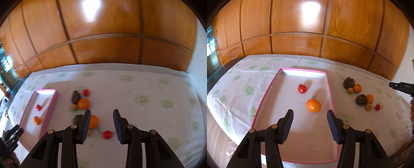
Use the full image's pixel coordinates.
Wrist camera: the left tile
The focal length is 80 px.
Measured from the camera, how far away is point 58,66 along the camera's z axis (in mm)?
536

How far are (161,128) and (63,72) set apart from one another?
1.772 ft

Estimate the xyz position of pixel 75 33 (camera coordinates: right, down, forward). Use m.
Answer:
(-0.141, -0.303, 0.327)

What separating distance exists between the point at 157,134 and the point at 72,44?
512 millimetres

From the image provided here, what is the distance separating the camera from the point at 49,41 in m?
0.367

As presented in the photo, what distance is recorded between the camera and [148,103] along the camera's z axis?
23.7 cm

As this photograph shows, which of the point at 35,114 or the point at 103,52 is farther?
the point at 103,52

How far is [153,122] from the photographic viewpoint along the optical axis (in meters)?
0.194

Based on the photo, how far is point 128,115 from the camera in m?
0.226

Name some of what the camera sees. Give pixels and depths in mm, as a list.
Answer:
- tray (51, 103): 273 mm
- tomato (107, 134): 182 mm
- orange (94, 121): 201 mm

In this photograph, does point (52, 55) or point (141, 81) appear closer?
point (141, 81)

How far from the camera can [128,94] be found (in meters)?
0.275

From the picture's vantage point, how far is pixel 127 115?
0.227m

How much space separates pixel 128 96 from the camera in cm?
27.0

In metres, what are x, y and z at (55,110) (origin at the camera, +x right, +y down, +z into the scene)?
(-0.187, 0.081, 0.275)

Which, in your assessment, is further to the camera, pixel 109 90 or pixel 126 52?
pixel 126 52

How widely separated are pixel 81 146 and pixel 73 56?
484 millimetres

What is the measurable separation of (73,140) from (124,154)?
0.179 metres
